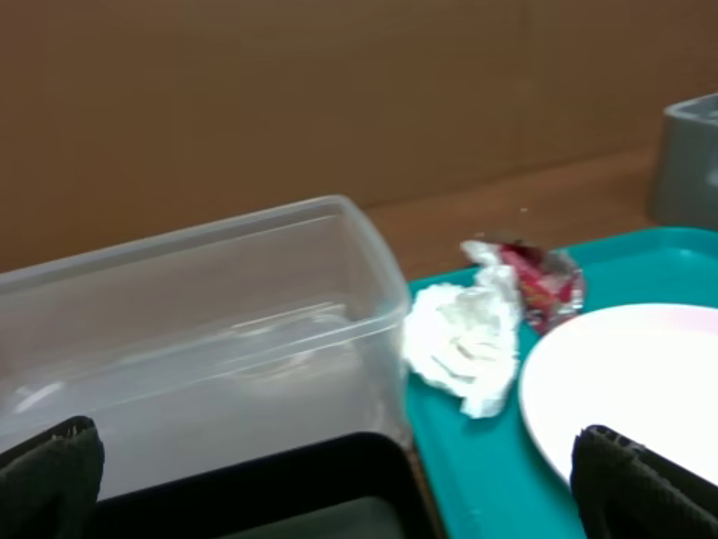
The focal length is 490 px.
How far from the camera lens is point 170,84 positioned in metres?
0.516

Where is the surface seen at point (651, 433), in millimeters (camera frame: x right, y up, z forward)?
(162, -91, 278)

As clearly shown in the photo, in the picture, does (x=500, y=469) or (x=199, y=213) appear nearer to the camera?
(x=500, y=469)

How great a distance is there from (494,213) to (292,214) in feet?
0.888

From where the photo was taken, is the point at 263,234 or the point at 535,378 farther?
the point at 263,234

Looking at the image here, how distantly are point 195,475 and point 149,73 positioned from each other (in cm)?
42.7

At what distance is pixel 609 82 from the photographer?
617 millimetres

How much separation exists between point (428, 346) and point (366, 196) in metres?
0.327

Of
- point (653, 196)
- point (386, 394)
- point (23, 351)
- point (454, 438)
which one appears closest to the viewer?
point (386, 394)

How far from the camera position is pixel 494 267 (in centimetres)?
34.0

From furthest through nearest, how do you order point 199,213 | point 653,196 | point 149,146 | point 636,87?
1. point 636,87
2. point 199,213
3. point 149,146
4. point 653,196

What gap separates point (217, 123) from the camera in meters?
0.545

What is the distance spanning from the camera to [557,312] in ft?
1.149

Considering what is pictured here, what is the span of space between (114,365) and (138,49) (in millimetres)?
320

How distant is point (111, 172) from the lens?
21.53 inches

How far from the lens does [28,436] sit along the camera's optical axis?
0.727 ft

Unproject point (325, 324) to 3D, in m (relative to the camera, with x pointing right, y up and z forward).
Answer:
(-0.028, -0.046, 0.415)

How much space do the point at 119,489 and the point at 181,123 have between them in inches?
15.86

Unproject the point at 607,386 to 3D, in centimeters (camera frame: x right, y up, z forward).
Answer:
(15.4, -7.3, 31.0)

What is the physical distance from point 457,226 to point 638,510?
0.480 m

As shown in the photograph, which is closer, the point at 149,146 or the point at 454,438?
the point at 454,438

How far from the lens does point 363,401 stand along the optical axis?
0.881 feet

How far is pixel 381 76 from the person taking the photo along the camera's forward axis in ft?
1.825
